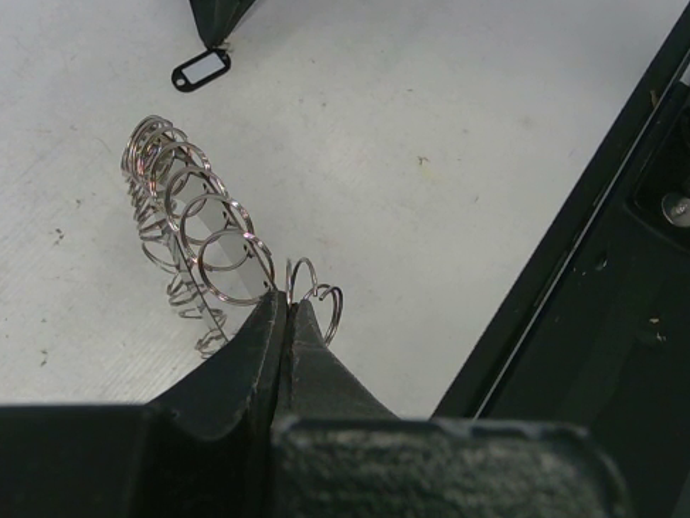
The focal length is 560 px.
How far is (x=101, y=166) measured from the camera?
0.372 m

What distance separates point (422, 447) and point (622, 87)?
0.533 meters

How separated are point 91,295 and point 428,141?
0.266 meters

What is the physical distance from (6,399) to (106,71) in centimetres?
23.6

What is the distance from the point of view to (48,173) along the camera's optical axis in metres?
0.363

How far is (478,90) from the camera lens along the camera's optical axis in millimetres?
454

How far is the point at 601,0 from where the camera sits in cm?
51.2

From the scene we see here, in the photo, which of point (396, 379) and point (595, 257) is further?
point (595, 257)

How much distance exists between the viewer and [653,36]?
1.677 feet

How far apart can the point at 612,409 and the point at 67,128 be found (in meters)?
0.425

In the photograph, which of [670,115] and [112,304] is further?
[670,115]

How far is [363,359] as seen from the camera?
37.0cm

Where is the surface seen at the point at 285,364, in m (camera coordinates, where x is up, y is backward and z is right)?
(-0.018, -0.097, -0.010)

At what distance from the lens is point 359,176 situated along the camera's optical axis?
0.409 m

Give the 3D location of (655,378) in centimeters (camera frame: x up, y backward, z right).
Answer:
(-8.4, -40.8, 21.8)

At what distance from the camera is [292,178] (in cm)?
39.8

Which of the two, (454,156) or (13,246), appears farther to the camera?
(454,156)

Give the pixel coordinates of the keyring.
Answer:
[201, 70]
